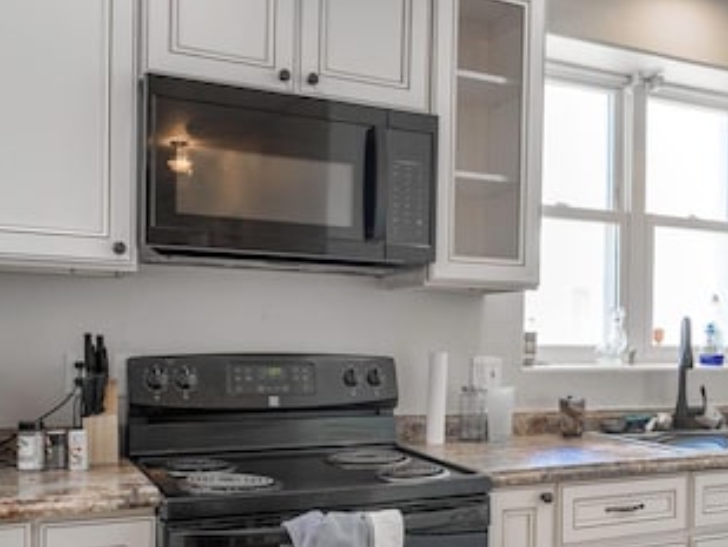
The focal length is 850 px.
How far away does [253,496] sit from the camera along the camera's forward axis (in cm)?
177

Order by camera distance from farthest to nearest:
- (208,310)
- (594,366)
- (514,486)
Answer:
(594,366), (208,310), (514,486)

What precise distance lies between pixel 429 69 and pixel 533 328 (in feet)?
3.45

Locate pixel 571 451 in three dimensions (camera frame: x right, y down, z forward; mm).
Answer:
(608, 521, 2426)

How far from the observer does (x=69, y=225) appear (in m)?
2.06

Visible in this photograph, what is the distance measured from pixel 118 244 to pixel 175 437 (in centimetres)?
53

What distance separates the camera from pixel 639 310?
10.7 feet

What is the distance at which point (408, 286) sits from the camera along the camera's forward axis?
260 centimetres

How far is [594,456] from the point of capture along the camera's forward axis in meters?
2.32

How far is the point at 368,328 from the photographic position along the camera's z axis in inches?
105

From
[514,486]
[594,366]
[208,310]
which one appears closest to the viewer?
[514,486]

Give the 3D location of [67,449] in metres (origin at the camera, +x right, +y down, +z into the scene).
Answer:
(-0.70, 0.42, 2.05)

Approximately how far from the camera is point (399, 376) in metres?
2.69

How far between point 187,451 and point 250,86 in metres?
0.95

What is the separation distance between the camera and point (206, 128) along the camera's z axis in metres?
2.15

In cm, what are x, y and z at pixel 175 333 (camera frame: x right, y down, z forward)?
(-52, 17, 243)

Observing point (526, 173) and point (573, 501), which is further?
point (526, 173)

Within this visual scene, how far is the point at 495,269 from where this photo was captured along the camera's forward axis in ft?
8.21

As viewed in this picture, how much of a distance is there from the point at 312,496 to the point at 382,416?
754mm

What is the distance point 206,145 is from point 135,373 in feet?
2.03

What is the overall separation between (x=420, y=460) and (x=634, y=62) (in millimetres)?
1851

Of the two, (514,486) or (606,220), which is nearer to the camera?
(514,486)

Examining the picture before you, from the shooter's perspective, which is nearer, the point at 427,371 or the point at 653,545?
the point at 653,545
